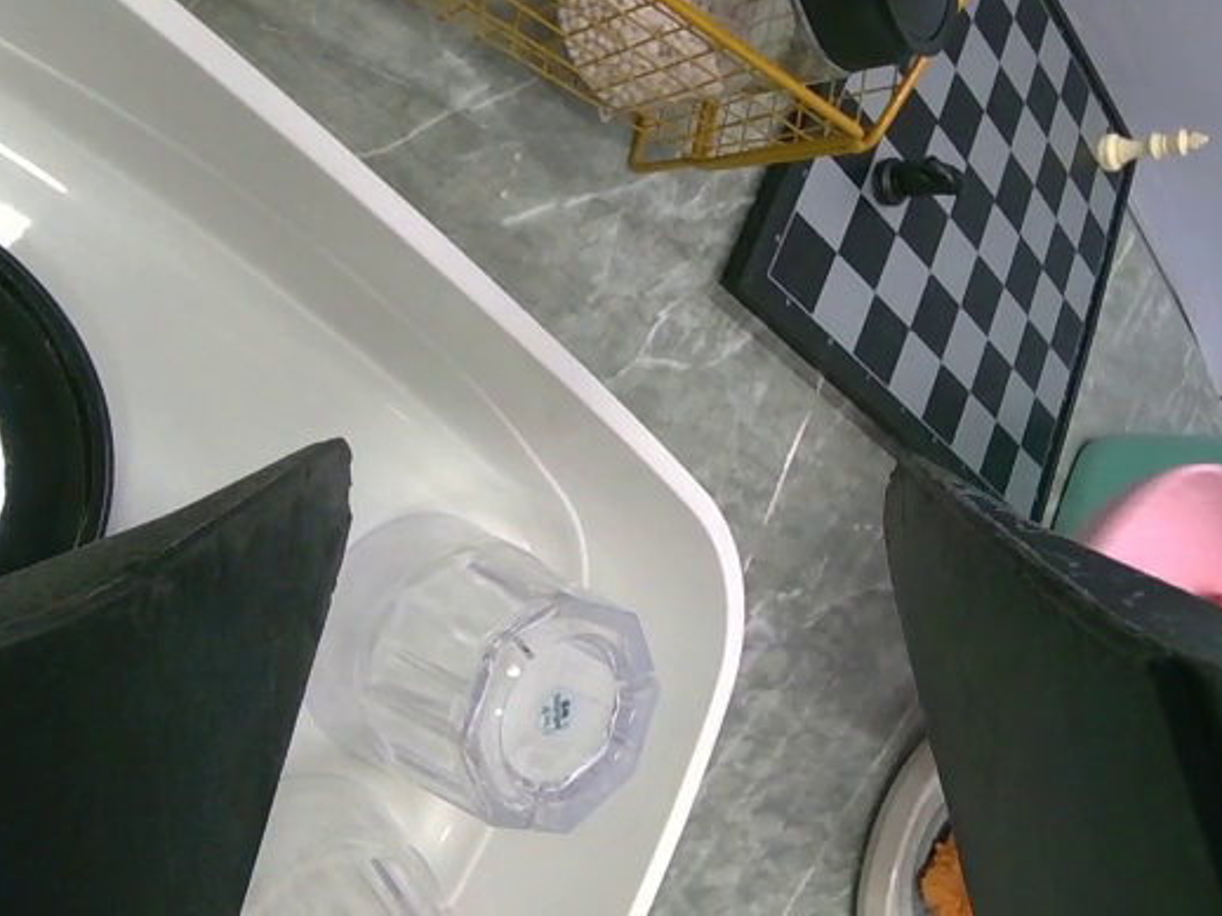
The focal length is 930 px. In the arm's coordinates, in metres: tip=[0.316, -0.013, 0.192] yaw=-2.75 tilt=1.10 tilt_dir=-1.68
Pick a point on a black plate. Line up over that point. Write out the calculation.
Black plate: pixel (3, 399)
Spot straight below the gripper: (240, 418)
Gap right in the image ≈ -0.062 m
Gap up in the image ≈ 0.006 m
Image right, in the arm's axes = (cos(yaw), sin(yaw)) = (cos(-2.75), sin(-2.75)) = (-0.924, -0.382)
Image up, in the arm's axes = (-sin(yaw), cos(yaw)) = (0.382, -0.924)
Move = gap right × image right + gap up × image up = -0.062 × (-0.924, -0.382) + 0.006 × (0.382, -0.924) = (0.060, 0.018) m
New position = tip + move = (0.316, -0.013) + (0.060, 0.018) = (0.376, 0.005) m
Length of the move = √(0.060² + 0.018²) = 0.063 m
Lined up before moving (within 0.02 m)? 0.063 ≥ 0.02, so no
